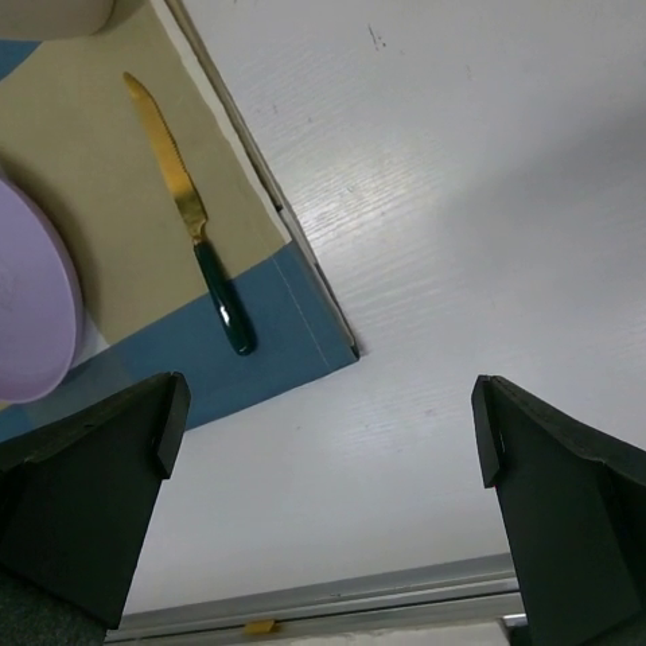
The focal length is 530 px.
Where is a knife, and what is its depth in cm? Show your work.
Location: (230, 310)
Edges: (139, 82), (248, 354)
Span in the image = √((248 - 139)² + (354 - 82)²) = 293 px
True span ≈ 19.0 cm
Distance = focal length × true span / span in the image = 530 × 19.0 / 293 = 34.4 cm
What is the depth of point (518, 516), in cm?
11.8
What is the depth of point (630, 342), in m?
0.298
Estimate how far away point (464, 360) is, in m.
0.331
